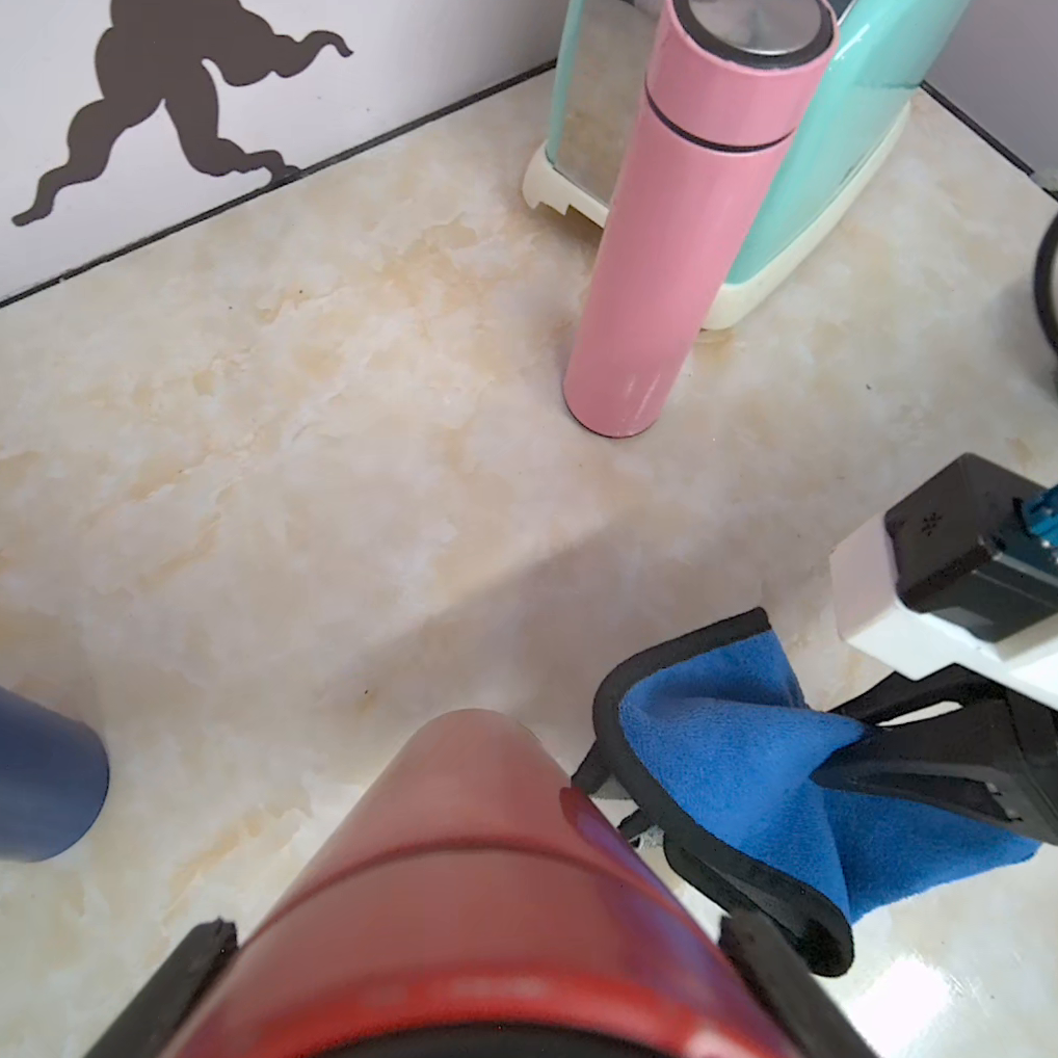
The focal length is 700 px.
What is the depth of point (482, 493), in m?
0.418
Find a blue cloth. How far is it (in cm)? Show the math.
Pixel: (724, 732)
Endpoints: (663, 670), (932, 886)
Apparent span = √((932 − 663)² + (886 − 670)²) = 345 px
Physical span ≈ 12.6 cm
Depth = focal length × physical span ÷ apparent span = 700 × 12.6 ÷ 345 = 25.6 cm
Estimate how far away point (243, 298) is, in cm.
46.1
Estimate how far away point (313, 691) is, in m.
0.370
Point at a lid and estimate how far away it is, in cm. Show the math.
Pixel: (752, 17)
Endpoints: (680, 19), (830, 19)
Apparent span = 830 − 680 = 150 px
Physical span ≈ 5.5 cm
Depth = focal length × physical span ÷ apparent span = 700 × 5.5 ÷ 150 = 25.7 cm
